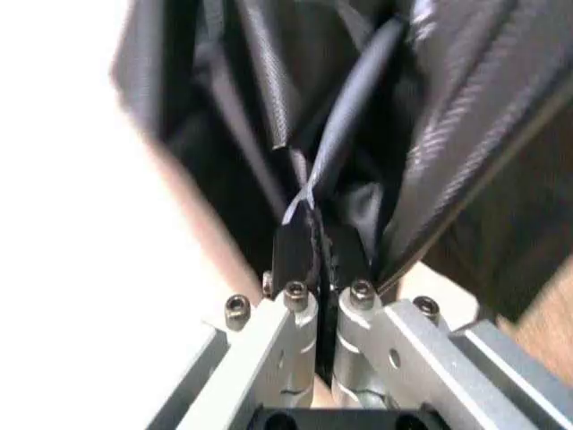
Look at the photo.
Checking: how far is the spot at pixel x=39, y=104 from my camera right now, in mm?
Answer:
148 mm
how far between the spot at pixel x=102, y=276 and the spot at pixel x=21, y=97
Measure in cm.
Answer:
7.8 cm
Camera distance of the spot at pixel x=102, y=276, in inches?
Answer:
6.4 in
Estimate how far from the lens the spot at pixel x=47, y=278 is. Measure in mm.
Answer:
150 mm
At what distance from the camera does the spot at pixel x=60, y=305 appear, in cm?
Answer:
15.2 cm
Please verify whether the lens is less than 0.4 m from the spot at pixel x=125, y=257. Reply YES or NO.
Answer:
YES
